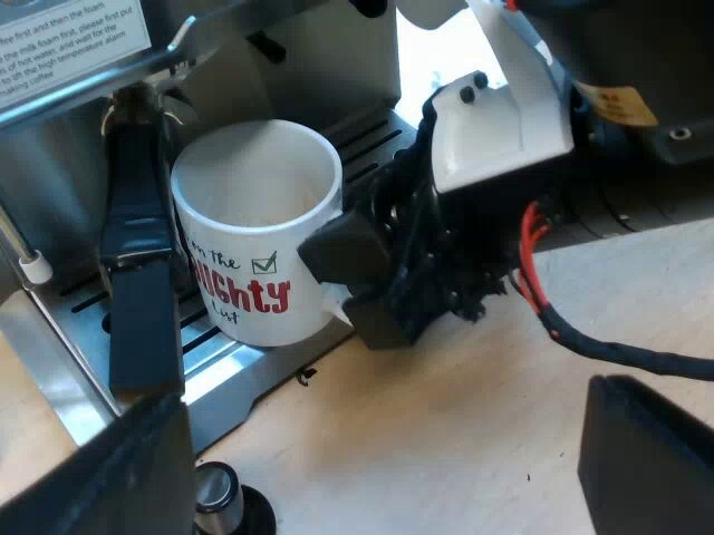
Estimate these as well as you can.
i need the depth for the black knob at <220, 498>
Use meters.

0.306 m

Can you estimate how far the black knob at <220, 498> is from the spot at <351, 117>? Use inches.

11.6 in

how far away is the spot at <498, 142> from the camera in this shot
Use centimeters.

22.2 cm

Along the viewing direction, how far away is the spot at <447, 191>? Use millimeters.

231 mm

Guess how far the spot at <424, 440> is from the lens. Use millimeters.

402 mm

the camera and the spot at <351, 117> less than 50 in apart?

yep

